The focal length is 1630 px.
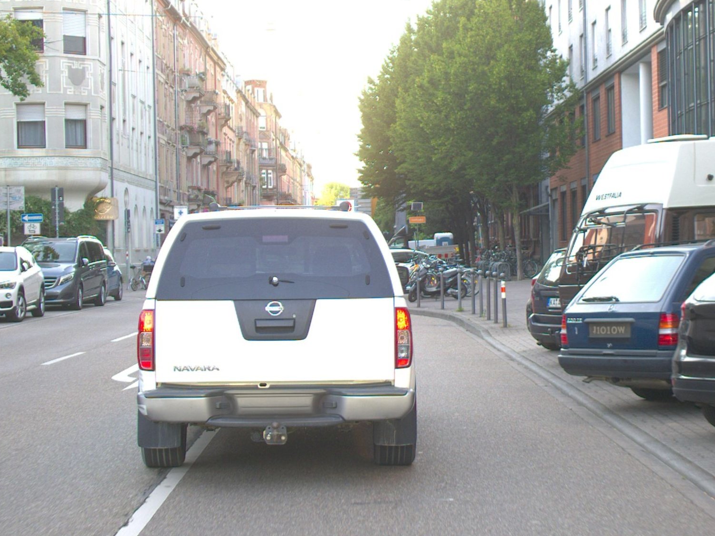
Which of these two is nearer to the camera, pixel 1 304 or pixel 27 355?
pixel 27 355

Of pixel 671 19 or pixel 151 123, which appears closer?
pixel 671 19

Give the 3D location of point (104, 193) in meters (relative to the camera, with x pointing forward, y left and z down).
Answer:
(65.06, 10.09, -2.95)

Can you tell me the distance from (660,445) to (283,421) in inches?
141

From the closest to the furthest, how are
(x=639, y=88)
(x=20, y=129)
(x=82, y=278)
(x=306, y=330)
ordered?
(x=306, y=330) < (x=82, y=278) < (x=639, y=88) < (x=20, y=129)

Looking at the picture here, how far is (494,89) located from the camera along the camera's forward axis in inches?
2196

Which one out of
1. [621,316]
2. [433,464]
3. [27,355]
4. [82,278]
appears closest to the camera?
[433,464]

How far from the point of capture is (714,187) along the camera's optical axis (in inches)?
658

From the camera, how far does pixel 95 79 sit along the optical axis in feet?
209

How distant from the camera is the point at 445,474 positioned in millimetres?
10876

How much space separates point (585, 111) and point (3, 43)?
30313 millimetres

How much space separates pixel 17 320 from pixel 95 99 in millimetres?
31664

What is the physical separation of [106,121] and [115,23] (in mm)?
4451

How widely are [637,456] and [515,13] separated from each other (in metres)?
47.2

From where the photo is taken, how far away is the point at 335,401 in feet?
32.4

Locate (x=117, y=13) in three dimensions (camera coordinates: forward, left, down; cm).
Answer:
(6561, 968, -1017)

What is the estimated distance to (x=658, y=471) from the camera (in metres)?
11.0

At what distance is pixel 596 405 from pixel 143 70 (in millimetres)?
63946

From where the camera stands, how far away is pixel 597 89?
209 ft

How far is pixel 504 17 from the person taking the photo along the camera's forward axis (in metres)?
57.3

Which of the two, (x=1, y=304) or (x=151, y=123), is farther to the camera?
(x=151, y=123)

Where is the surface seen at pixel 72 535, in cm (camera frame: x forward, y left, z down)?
(865, 151, 141)

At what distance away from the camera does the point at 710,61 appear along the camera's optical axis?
124 ft
